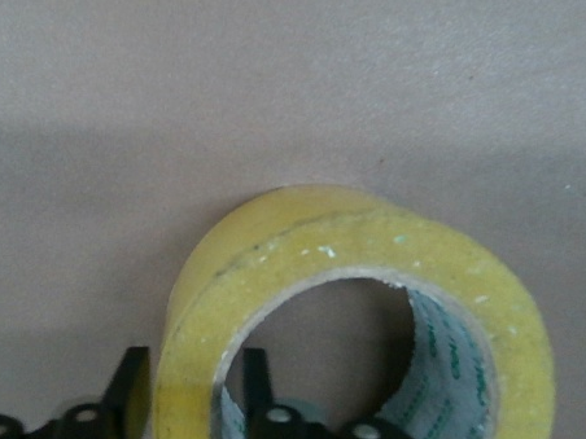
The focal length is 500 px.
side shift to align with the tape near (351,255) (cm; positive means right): 4
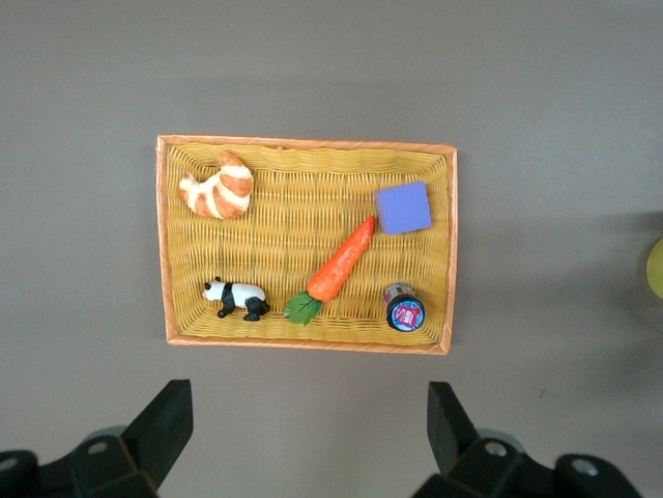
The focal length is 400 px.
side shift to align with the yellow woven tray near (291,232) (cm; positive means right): -5
